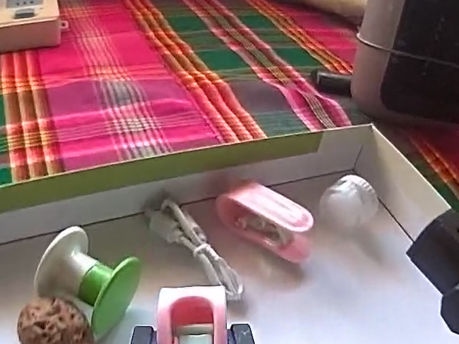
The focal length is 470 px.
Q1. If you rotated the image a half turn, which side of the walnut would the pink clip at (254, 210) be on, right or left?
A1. Left.

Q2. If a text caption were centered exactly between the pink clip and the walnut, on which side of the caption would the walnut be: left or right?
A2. Left.

